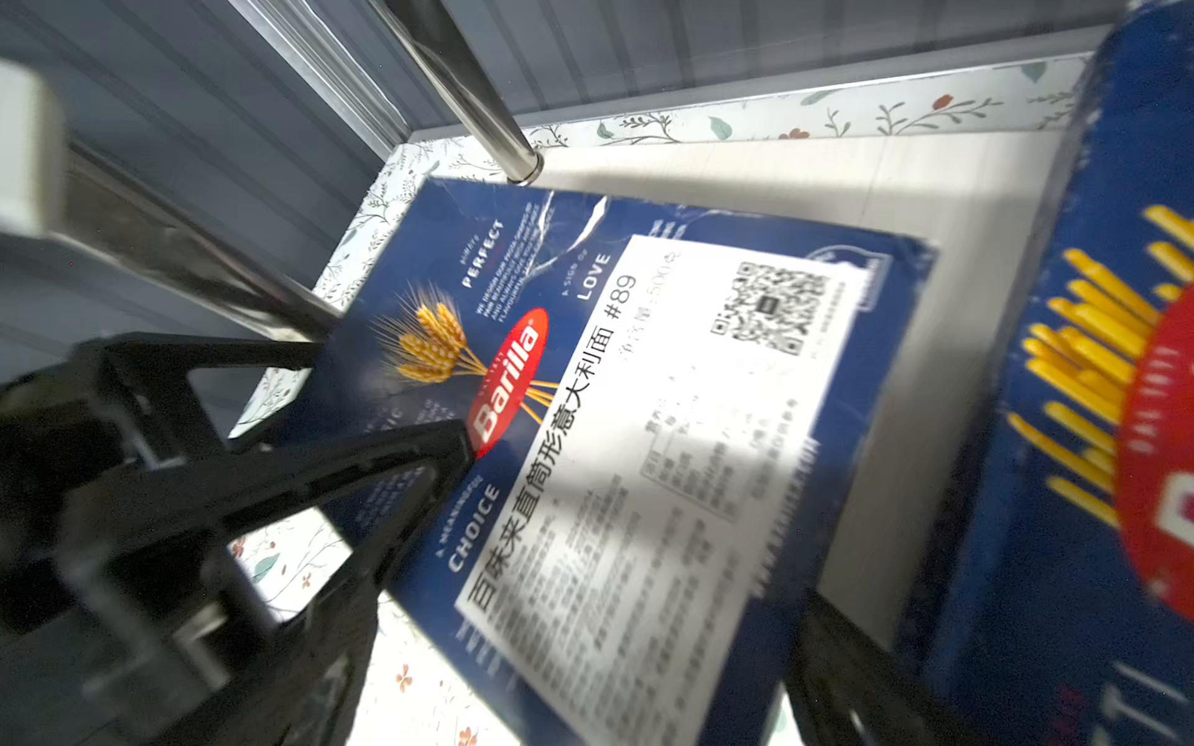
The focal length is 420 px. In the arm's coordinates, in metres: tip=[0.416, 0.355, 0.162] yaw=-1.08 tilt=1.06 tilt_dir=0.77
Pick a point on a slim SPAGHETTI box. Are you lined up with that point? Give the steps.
Slim SPAGHETTI box: at (657, 353)
Going straight down, the gripper lands at: (582, 603)
Offset right in the picture ≈ 0.026 m
Offset up in the picture ≈ 0.054 m
Picture right, in the arm's axes = (cos(yaw), sin(yaw)) = (cos(-1.08), sin(-1.08)) = (0.471, -0.882)
Picture up, in the arm's axes = (-sin(yaw), cos(yaw)) = (0.882, 0.471)
Move = offset right * picture right + offset up * picture up = 0.026 * (0.471, -0.882) + 0.054 * (0.882, 0.471) = (0.060, 0.003) m
Target = tip + move = (0.416, 0.355) + (0.060, 0.003) = (0.476, 0.358) m
Distance to move = sqrt(0.060^2 + 0.003^2) = 0.060 m
Lined up (within 0.02 m)? 0.060 >= 0.02, so no
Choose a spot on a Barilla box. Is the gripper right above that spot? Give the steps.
Barilla box: at (1063, 643)
Going straight down, the gripper lands at: (582, 603)
Offset right in the picture ≈ 0.095 m
Offset up in the picture ≈ -0.007 m
Picture right, in the arm's axes = (cos(yaw), sin(yaw)) = (cos(-1.08), sin(-1.08)) = (0.471, -0.882)
Picture up, in the arm's axes = (-sin(yaw), cos(yaw)) = (0.882, 0.471)
Move = offset right * picture right + offset up * picture up = 0.095 * (0.471, -0.882) + (-0.007) * (0.882, 0.471) = (0.039, -0.087) m
Target = tip + move = (0.416, 0.355) + (0.039, -0.087) = (0.455, 0.268) m
Distance to move = sqrt(0.039^2 + (-0.087)^2) = 0.095 m
Lined up (within 0.02 m)? 0.095 >= 0.02, so no
